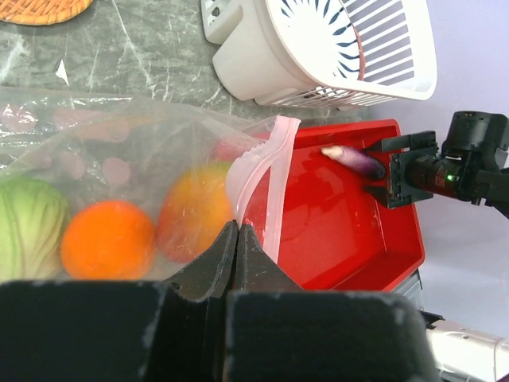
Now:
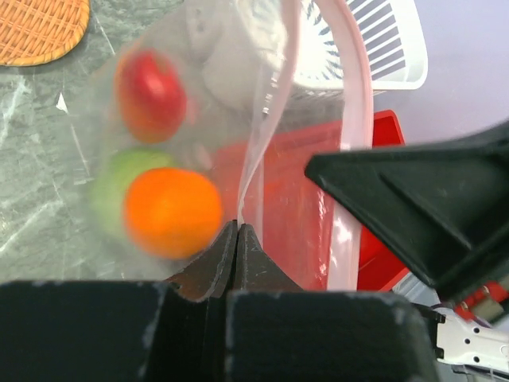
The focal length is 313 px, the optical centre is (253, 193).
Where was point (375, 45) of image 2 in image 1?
[385, 53]
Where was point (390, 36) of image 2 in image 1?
[400, 45]
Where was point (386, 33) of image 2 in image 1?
[397, 42]
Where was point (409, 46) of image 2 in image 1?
[419, 57]
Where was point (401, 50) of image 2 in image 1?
[411, 60]
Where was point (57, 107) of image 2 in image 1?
[57, 74]
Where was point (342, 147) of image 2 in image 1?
moved
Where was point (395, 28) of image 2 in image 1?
[407, 38]
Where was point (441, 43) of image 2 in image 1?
[449, 58]
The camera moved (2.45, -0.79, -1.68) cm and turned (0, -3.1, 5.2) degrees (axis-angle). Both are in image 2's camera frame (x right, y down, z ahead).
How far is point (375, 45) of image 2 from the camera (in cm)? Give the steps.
Same point in image 1: (385, 53)
Lens distortion: small
With the camera's turn undone = (385, 53) rotated by (0, 3.1, -5.2) degrees = (392, 37)
Parallax in x = 392 - 375 = 17 px
Pixels from centre = 392 - 253 = 139 px
Depth = (focal length * move right - pixels from centre * move ahead) / parallax = (313 * 2.45 - 139 * (-1.68)) / 17 = (766.85 - (-233.52)) / 17 = 1000.37 / 17 = 58.8 cm
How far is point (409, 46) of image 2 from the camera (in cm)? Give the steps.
Same point in image 1: (419, 57)
Lens distortion: small
With the camera's turn undone = (419, 57) rotated by (0, 3.1, -5.2) degrees = (428, 37)
Parallax in x = 428 - 409 = 19 px
Pixels from centre = 428 - 253 = 175 px
Depth = (focal length * move right - pixels from centre * move ahead) / parallax = (313 * 2.45 - 175 * (-1.68)) / 19 = (766.85 - (-294)) / 19 = 1060.85 / 19 = 55.8 cm
